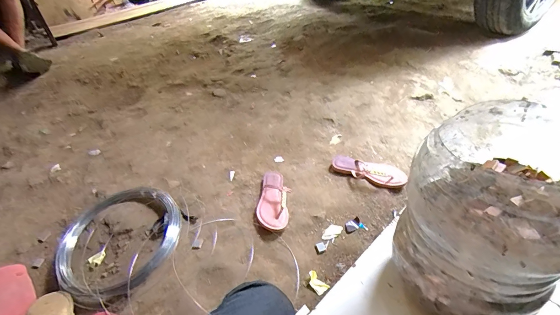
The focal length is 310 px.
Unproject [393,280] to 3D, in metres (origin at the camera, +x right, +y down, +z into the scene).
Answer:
(0.219, 0.238, 0.599)

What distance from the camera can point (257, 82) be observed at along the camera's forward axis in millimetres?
1433

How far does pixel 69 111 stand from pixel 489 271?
5.356ft

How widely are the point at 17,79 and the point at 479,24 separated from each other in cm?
246.6

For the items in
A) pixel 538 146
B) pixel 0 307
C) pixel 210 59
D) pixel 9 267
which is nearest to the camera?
pixel 538 146

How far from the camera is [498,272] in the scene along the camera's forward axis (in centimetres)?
40.0

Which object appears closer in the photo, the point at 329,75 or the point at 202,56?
the point at 329,75

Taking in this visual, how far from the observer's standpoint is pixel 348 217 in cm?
85.4

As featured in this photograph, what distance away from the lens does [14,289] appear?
0.788 m

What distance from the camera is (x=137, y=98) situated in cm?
141.5

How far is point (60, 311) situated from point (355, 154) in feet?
2.893

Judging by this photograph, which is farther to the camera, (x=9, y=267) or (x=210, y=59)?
(x=210, y=59)

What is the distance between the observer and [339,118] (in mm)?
1168

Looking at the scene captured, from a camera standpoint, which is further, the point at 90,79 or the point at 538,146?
the point at 90,79

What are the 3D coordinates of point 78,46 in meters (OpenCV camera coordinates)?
(-1.178, -0.650, 1.813)

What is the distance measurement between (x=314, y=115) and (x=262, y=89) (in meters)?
0.320

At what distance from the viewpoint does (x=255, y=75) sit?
147.2 centimetres

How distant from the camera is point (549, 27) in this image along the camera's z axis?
156.1 centimetres

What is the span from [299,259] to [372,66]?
0.972 m

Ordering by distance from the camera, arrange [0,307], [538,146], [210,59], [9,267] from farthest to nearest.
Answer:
[210,59]
[9,267]
[0,307]
[538,146]

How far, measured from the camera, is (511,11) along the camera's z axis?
1.383 meters

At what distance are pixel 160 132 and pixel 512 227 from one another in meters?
1.081

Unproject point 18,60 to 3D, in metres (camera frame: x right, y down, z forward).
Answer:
(-1.540, -0.570, 1.822)
